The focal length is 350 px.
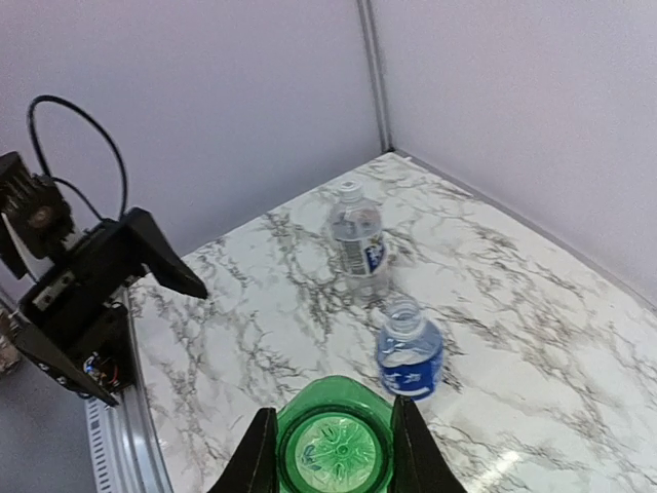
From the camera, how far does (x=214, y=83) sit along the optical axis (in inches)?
25.02

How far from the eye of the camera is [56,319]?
0.204 meters

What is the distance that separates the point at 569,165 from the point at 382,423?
56.2 centimetres

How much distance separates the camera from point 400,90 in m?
0.766

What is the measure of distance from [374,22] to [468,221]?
503 millimetres

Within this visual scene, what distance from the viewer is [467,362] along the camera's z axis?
16.58 inches

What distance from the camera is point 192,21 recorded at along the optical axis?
0.548 m

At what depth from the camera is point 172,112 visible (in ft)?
2.042

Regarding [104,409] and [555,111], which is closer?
[555,111]

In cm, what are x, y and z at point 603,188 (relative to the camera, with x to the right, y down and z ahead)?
(43.1, -8.4, 41.5)

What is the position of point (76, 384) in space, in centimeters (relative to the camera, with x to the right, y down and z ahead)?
(-16.0, 9.3, 18.3)

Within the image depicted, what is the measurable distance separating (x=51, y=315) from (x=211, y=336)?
362 mm

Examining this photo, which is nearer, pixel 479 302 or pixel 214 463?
pixel 214 463

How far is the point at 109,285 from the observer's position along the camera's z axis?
0.790 feet

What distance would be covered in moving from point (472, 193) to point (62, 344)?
71.5 cm

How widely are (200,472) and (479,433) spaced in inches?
13.78

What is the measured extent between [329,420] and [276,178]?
0.771m

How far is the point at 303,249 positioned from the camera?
661mm

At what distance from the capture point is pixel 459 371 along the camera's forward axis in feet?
1.359

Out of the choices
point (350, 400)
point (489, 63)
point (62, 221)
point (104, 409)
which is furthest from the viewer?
point (489, 63)

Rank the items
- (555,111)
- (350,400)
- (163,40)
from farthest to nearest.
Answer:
(163,40) > (555,111) > (350,400)

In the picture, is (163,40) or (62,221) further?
(163,40)

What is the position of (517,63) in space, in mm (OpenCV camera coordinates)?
(315, -286, 452)
